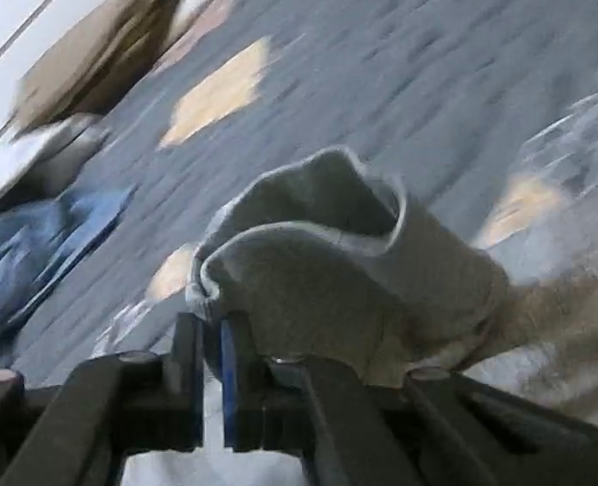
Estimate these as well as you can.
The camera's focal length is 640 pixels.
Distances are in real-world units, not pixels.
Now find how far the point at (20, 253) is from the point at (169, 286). 37.8cm
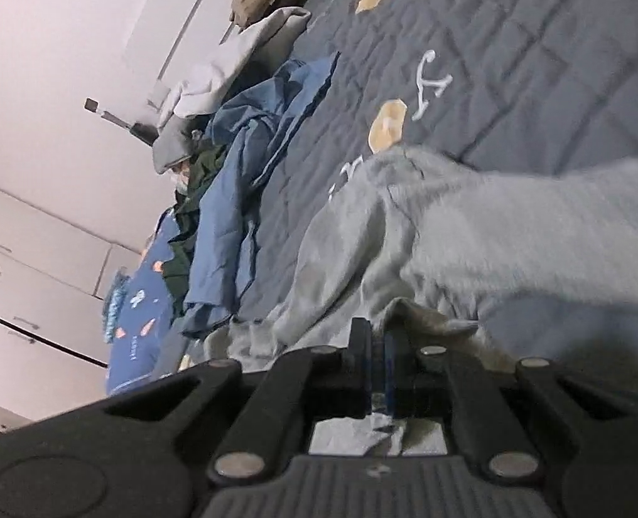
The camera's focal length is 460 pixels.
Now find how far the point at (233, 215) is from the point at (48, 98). 181.3cm
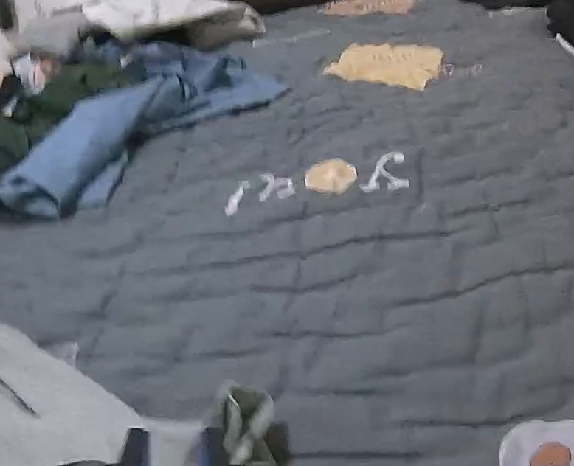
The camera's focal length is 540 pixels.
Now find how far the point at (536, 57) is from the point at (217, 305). 71.9cm
